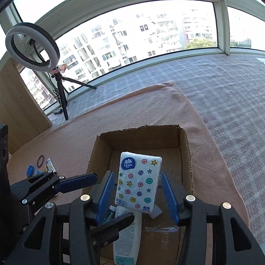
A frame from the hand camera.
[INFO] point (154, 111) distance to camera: 0.327 metres
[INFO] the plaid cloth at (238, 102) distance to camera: 0.256 metres
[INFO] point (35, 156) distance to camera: 0.425 metres
